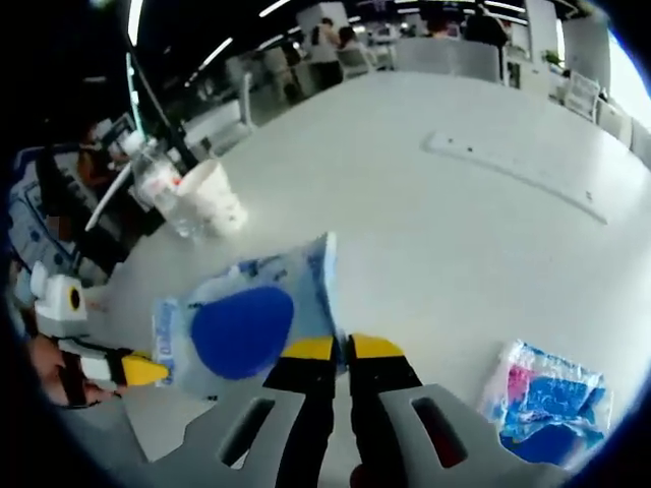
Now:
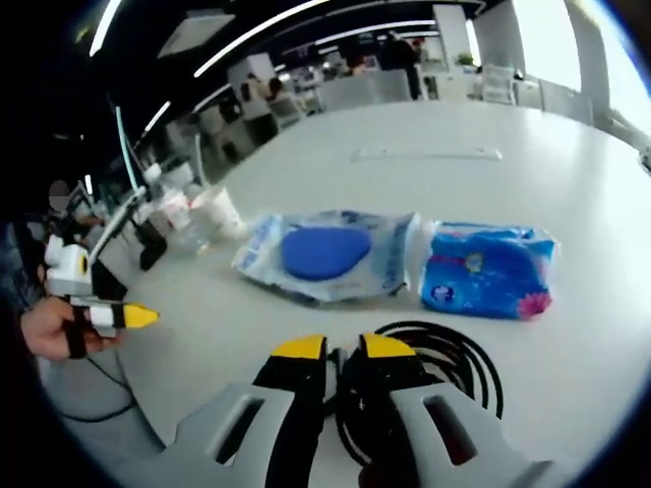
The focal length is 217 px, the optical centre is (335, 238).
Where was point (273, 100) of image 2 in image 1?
[342, 48]
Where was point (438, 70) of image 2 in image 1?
[523, 59]
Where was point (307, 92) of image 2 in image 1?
[381, 46]
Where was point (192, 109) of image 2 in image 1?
[257, 47]
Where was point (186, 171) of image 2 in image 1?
[235, 109]
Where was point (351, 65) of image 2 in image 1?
[432, 29]
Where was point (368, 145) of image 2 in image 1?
[446, 131]
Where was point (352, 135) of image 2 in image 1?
[426, 108]
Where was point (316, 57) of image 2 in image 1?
[395, 15]
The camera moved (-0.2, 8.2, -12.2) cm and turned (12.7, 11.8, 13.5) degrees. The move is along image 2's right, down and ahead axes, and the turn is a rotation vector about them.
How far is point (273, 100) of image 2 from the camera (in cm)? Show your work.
In image 1: (342, 48)
Lens distortion: too large to triangulate
Estimated depth ≈ 228.6 cm
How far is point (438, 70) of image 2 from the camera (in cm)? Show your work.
In image 1: (523, 59)
Lens distortion: too large to triangulate
Estimated depth ≈ 200.3 cm
